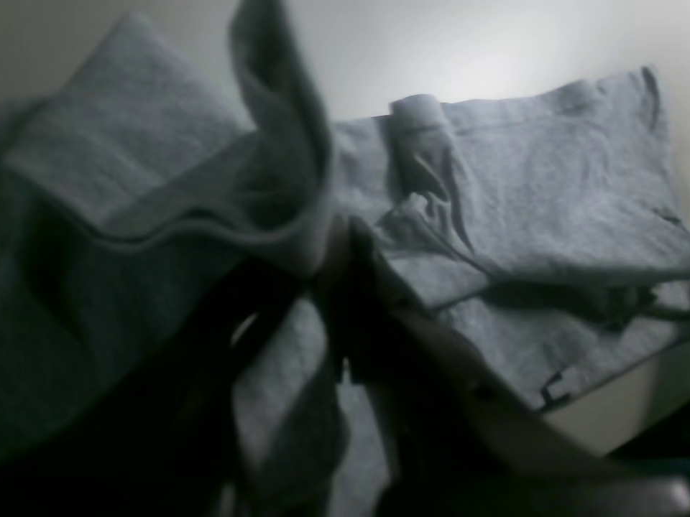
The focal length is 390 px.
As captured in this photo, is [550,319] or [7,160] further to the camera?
[550,319]

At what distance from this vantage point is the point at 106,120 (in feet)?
0.508

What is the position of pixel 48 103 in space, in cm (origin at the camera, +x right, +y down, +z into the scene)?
(-12.4, -6.5, 15.5)

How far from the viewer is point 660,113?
326 mm

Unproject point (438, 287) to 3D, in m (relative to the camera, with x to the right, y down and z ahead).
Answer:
(0.049, 0.016, 0.210)

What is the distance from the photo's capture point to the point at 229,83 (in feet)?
0.657

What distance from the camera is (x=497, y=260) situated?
22.7cm

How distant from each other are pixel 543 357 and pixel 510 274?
0.057 metres

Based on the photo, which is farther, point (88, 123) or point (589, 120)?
point (589, 120)

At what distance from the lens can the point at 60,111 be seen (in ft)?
0.500

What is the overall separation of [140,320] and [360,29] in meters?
0.209

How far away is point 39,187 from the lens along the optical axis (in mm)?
138

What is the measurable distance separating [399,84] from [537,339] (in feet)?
0.576

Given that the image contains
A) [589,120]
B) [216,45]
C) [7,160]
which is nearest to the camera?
[7,160]

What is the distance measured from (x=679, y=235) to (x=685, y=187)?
89mm

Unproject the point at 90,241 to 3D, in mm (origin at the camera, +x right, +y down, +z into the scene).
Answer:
(-94, -6, 138)

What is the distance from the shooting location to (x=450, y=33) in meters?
0.267

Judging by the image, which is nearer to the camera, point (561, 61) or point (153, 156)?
point (153, 156)

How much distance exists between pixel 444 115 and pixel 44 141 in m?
0.207

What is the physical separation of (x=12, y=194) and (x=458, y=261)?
0.674 ft

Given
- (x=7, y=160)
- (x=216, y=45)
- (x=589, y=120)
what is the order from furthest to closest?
(x=589, y=120) → (x=216, y=45) → (x=7, y=160)

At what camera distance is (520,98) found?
0.913ft

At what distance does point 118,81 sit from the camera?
164 millimetres
